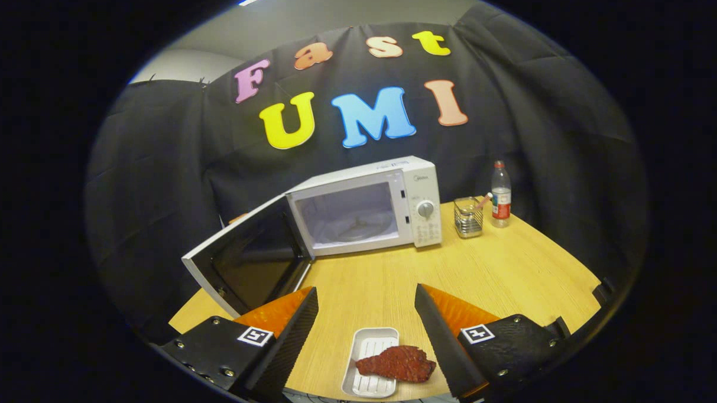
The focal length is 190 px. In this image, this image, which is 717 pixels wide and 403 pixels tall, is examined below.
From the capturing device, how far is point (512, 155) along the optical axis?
0.656 m

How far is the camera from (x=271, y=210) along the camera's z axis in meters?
0.400

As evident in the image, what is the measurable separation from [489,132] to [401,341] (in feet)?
3.219

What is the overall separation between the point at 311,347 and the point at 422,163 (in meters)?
0.507

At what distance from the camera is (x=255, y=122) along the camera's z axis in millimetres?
856

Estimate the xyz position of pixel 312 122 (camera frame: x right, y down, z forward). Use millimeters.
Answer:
(-222, -439, 848)

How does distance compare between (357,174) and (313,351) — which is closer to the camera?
(313,351)

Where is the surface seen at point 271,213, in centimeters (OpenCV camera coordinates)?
(-19.4, 2.8, 39.8)

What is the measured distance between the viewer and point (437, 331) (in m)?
0.076

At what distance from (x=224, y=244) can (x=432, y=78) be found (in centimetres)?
106.3

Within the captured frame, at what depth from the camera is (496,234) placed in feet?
1.375

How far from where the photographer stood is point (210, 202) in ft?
2.855

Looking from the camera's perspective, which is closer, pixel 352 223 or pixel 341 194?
pixel 341 194

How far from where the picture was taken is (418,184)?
1.353ft

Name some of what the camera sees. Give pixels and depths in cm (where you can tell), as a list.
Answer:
- white microwave [367, 205]
- metal mesh holder [469, 217]
- reddish-brown food [397, 363]
- clear bottle [501, 194]
- white ridged tray [375, 344]: 21.5 cm
- wooden table [397, 276]: 38.3 cm

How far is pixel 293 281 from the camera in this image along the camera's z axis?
408mm

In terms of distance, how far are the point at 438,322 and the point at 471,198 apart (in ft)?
1.737

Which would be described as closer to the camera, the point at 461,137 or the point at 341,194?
the point at 341,194
